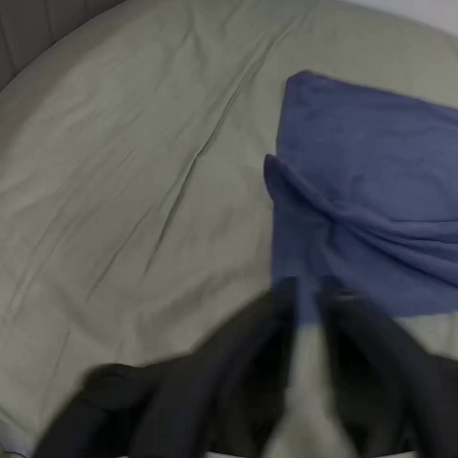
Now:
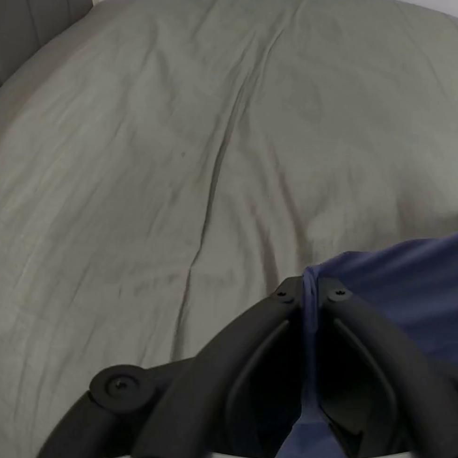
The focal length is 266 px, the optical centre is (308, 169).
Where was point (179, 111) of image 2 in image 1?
[208, 73]
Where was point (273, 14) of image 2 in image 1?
[288, 17]
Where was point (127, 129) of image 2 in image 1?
[170, 80]
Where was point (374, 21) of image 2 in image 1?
[371, 30]
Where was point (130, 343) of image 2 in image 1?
[151, 192]
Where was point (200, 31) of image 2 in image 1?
[228, 23]
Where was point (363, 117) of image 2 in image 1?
[337, 92]
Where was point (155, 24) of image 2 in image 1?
[192, 13]
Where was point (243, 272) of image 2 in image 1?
[235, 160]
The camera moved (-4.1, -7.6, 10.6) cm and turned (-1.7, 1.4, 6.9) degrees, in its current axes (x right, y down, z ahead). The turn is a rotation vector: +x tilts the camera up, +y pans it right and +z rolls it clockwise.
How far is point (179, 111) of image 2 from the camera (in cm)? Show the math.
In image 1: (208, 73)
Lens distortion: too large to triangulate
Depth ≈ 25.7 cm
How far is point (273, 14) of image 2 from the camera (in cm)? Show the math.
In image 1: (288, 17)
Lens distortion: too large to triangulate
Depth ≈ 48.0 cm
